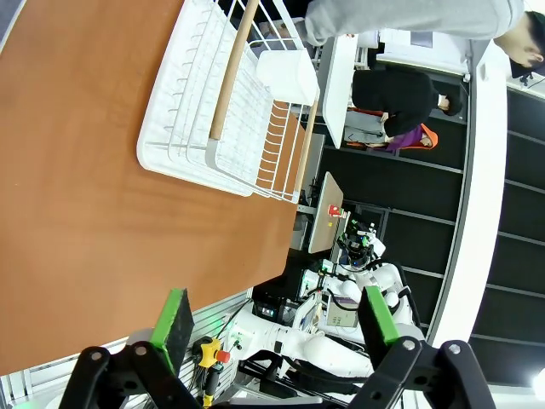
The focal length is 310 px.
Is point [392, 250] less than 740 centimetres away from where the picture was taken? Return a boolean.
true
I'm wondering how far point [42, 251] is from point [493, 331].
572 centimetres
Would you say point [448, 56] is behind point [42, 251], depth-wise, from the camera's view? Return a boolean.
true
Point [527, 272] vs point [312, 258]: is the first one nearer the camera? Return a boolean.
false
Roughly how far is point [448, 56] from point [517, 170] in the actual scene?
217 centimetres
